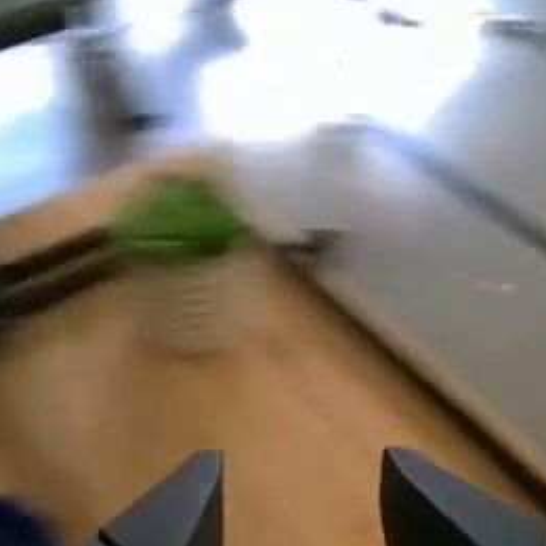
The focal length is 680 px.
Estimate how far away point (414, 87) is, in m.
2.826
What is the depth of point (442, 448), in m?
0.654
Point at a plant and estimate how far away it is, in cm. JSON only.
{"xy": [179, 227], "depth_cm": 65.3}
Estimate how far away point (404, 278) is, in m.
2.085
